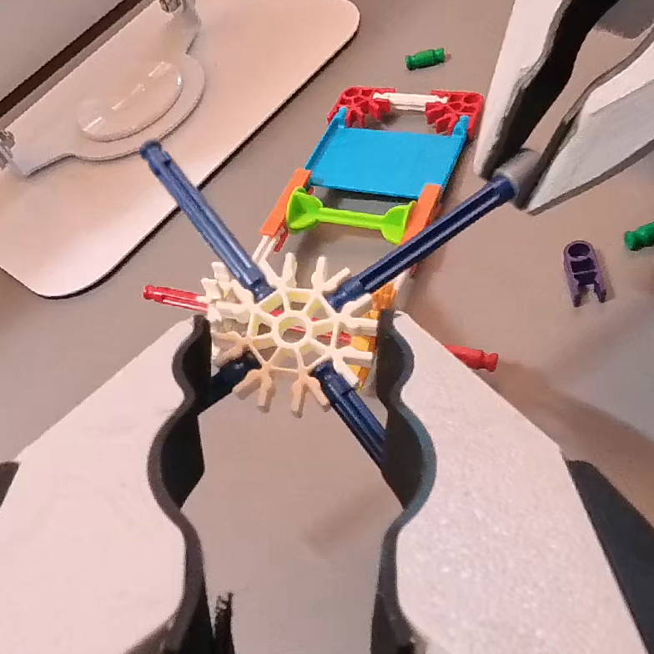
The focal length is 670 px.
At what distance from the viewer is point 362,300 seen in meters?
0.152

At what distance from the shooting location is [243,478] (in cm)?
21.9

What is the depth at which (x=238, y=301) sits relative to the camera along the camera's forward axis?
0.160 m

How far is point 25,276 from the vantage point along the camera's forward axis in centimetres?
31.5

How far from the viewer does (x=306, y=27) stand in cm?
37.7
